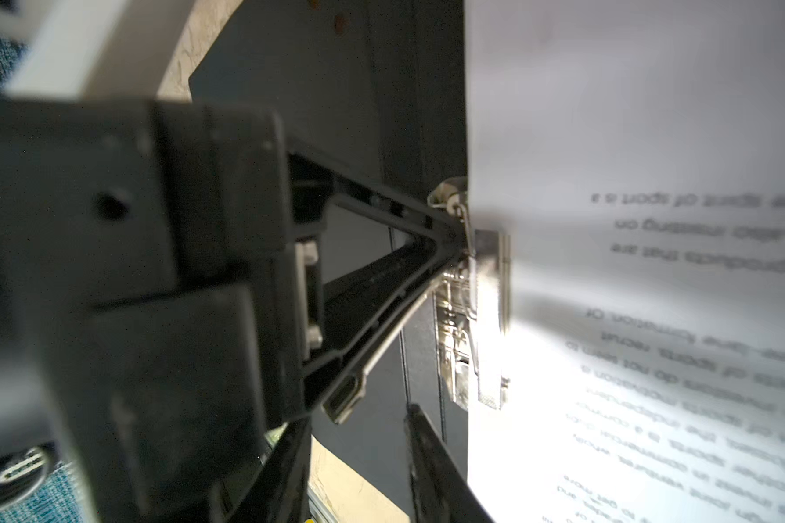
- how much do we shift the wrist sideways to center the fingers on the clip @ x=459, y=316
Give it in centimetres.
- 5 cm to the right
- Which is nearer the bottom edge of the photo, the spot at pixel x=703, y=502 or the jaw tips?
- the spot at pixel x=703, y=502
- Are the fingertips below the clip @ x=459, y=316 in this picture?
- yes
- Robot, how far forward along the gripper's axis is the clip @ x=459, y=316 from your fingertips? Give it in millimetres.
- 43 mm
